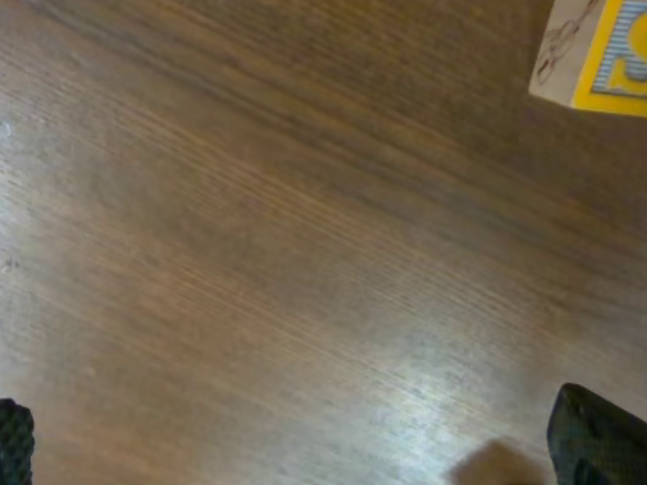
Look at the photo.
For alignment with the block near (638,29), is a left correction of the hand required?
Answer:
No
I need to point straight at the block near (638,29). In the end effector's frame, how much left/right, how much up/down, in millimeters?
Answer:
Right: 87mm, up: 68mm
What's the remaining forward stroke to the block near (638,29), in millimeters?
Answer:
57mm
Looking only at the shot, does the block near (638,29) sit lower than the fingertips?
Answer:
No
